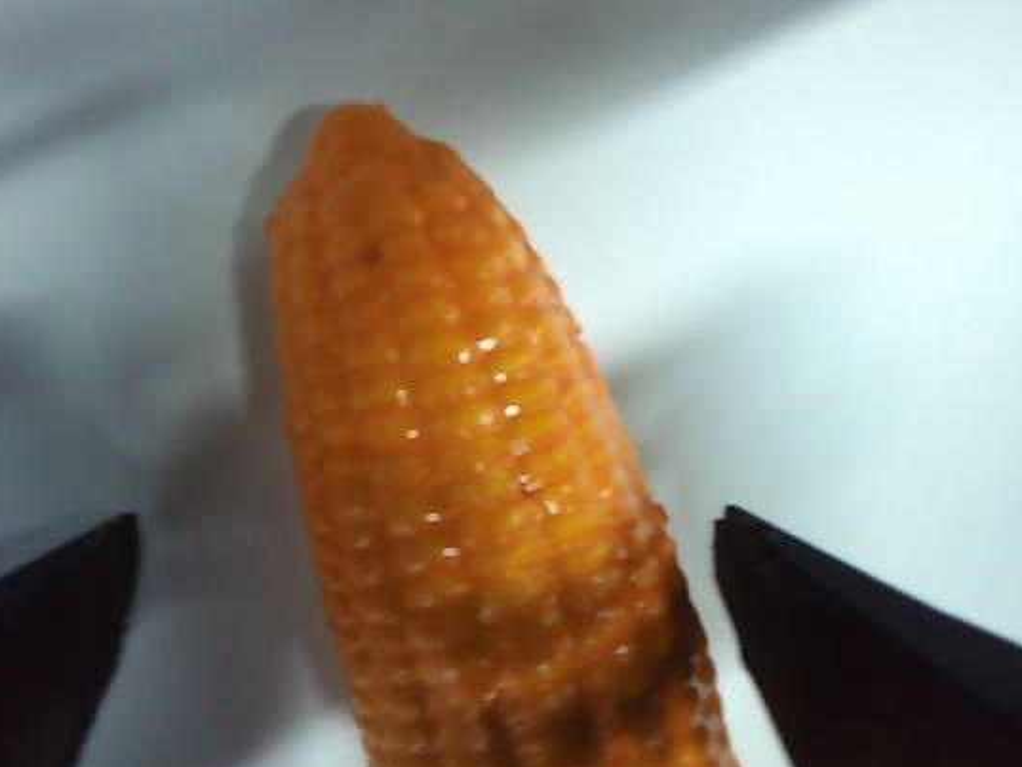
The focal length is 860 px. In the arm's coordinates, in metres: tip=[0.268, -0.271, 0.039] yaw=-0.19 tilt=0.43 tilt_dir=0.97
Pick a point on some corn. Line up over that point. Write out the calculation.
Corn: pixel (522, 648)
Going straight down, the gripper lands at: (429, 539)
Gap right in the picture ~ 0.007 m
Gap up in the picture ~ -0.010 m
Picture right, in the arm's axes = (cos(yaw), sin(yaw)) = (cos(-0.19), sin(-0.19)) = (0.982, -0.189)
Picture up, in the arm's axes = (-sin(yaw), cos(yaw)) = (0.189, 0.982)
Move = gap right * picture right + gap up * picture up = 0.007 * (0.982, -0.189) + (-0.010) * (0.189, 0.982) = (0.005, -0.011) m
Goal = tip + move = (0.268, -0.271) + (0.005, -0.011) = (0.273, -0.282) m
Length of the move = sqrt(0.005**2 + (-0.011)**2) = 0.012 m
Lined up before the move (within 0.02 m)? 0.012 < 0.02, so yes
